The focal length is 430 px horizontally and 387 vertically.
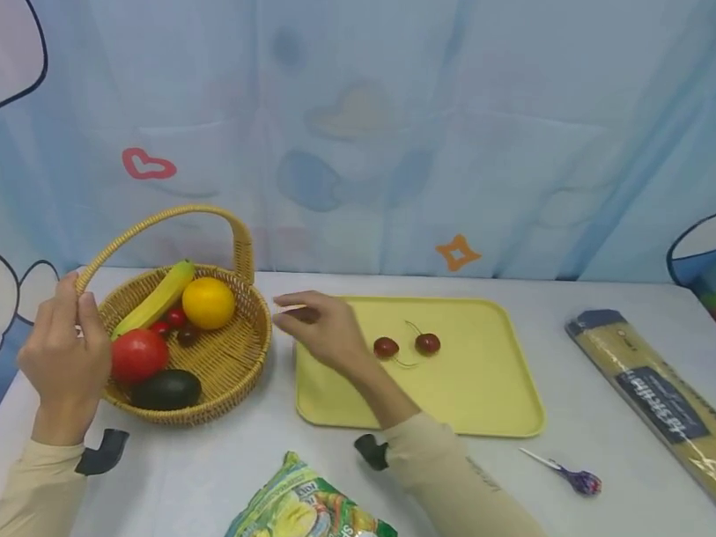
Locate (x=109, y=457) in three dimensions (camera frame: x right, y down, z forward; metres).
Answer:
(-0.241, 0.209, 0.390)

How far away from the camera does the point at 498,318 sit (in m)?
0.712

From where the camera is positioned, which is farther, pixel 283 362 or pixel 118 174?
pixel 283 362

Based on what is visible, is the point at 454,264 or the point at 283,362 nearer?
the point at 283,362

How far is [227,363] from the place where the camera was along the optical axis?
60.3 centimetres

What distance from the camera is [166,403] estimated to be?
497 millimetres

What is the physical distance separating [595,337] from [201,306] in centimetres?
54.4

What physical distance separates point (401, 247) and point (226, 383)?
0.349 meters

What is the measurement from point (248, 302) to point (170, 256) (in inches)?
6.68

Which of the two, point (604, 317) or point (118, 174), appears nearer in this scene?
point (118, 174)

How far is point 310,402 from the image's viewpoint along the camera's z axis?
23.16 inches

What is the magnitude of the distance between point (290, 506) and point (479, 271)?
500 mm

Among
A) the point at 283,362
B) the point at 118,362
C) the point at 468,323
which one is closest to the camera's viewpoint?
the point at 118,362

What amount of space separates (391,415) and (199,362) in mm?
297

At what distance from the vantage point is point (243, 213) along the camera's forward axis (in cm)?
63.2

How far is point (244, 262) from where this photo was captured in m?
0.582

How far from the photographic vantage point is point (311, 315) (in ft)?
1.709

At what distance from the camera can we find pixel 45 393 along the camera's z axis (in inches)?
13.78

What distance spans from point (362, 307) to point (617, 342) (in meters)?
0.336

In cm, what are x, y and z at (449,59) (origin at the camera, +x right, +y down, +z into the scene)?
(9.1, -23.7, 46.9)

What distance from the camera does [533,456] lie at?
569 mm

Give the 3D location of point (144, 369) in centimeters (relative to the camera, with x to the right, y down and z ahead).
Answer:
(-27.7, 14.9, 52.6)

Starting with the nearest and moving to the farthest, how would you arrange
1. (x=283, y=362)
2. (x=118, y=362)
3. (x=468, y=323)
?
1. (x=118, y=362)
2. (x=283, y=362)
3. (x=468, y=323)
